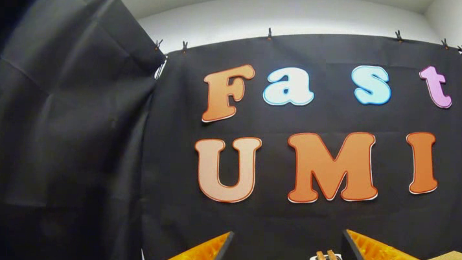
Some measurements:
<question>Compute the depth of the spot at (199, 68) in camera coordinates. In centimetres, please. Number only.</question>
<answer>115.2</answer>
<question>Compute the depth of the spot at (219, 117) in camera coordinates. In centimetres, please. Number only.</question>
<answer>95.9</answer>
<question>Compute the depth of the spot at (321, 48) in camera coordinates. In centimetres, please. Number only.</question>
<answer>97.3</answer>
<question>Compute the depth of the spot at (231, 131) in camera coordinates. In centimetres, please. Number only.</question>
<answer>91.1</answer>
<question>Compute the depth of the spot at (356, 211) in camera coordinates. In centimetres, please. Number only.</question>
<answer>61.6</answer>
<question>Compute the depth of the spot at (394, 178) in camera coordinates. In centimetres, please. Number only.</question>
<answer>61.2</answer>
